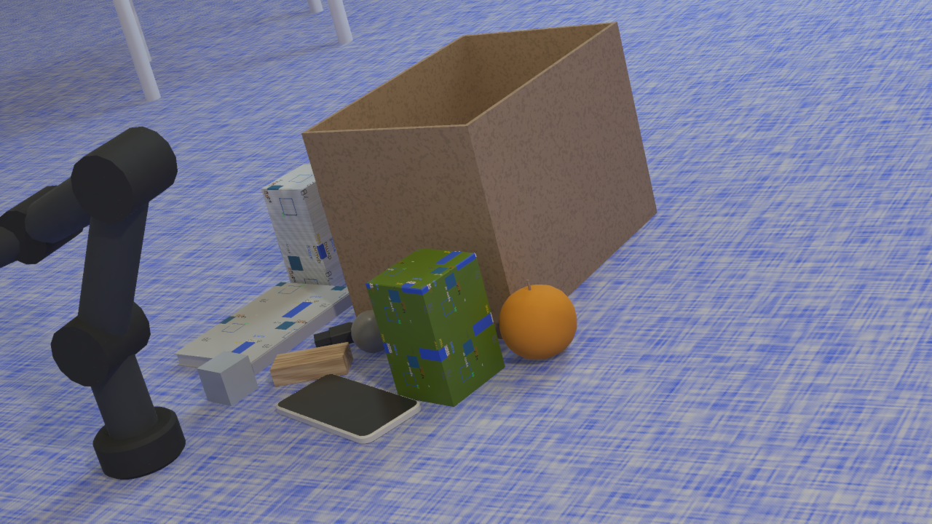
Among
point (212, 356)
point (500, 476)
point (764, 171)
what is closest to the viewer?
point (500, 476)

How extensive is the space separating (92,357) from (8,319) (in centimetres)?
58.4

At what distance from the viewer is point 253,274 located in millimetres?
1780

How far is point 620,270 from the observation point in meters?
1.52

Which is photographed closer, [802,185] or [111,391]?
[111,391]

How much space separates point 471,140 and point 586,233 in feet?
0.73

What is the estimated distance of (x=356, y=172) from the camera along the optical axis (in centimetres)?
144.6

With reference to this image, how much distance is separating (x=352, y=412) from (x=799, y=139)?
2.278 feet

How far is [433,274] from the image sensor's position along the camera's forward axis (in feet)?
4.31

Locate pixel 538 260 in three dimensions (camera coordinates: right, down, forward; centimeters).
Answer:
(7.1, -0.1, 144.8)

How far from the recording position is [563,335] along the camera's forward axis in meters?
1.35

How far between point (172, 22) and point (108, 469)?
2311 millimetres

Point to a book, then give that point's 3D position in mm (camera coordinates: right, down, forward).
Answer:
(269, 324), at (-208, 67, 1579)

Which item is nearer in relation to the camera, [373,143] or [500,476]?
[500,476]

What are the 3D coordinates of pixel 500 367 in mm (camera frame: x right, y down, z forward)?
(32, 97, 1375)

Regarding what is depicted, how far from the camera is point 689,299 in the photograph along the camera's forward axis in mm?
1419

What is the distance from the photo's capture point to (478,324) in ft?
4.42

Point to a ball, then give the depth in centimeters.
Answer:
(367, 332), 145.7 centimeters

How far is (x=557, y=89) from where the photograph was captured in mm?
1471
